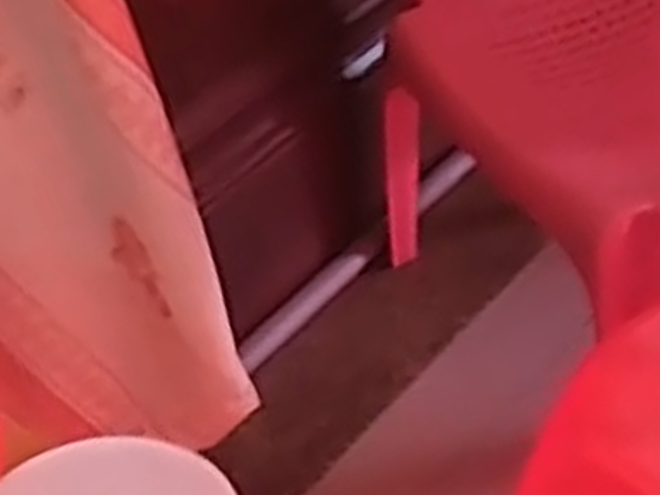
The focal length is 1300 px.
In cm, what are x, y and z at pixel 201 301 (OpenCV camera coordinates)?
(-7.1, 3.1, 72.9)

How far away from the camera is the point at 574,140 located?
101.9cm

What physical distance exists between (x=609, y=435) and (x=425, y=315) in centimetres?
75.8

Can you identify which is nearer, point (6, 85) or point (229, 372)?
point (6, 85)

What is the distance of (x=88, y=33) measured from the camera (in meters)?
0.61

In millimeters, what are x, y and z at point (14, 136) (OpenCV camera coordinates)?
(-163, -57, 685)

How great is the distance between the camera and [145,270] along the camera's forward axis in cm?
72.5

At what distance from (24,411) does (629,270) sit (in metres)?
0.47

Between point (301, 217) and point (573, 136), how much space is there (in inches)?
14.85

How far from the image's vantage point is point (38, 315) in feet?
2.39

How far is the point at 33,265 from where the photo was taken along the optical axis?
0.71 m

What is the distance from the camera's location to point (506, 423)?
1.09 metres

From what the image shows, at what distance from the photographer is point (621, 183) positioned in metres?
0.98

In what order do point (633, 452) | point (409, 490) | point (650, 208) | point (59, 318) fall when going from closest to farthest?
point (633, 452), point (59, 318), point (650, 208), point (409, 490)

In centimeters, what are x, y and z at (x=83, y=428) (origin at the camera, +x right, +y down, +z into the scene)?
(-14.7, 10.9, 77.7)

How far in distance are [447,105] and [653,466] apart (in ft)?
1.88

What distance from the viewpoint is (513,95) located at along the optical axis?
109.2cm

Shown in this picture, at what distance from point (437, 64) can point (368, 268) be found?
0.32 meters

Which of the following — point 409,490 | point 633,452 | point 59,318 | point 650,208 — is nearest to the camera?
point 633,452

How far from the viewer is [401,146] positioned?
1.33m

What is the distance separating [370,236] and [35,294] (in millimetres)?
711

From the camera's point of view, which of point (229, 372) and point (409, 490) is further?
point (409, 490)
